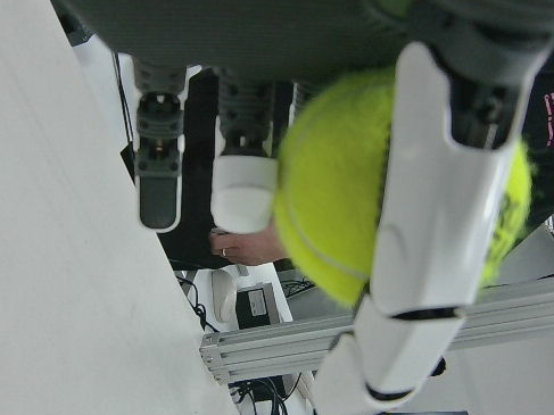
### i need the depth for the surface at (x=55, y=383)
40.9 cm

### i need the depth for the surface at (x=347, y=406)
11.7 cm

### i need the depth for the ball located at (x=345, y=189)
10.3 cm

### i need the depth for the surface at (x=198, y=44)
8.9 cm

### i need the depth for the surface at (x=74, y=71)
53.5 cm

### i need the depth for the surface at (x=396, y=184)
8.3 cm

